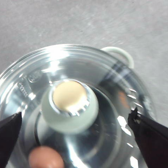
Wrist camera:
To bring the jaws onto the egg at (45, 158) vertically in the wrist view, the gripper should travel twelve centimetres down.
The image puts the knob at (69, 109) at a depth of eighteen centimetres.
To center on the egg at (45, 158), the arm must translate left.
The remaining forward travel before the fingers are even with the egg at (45, 158) is seven centimetres.
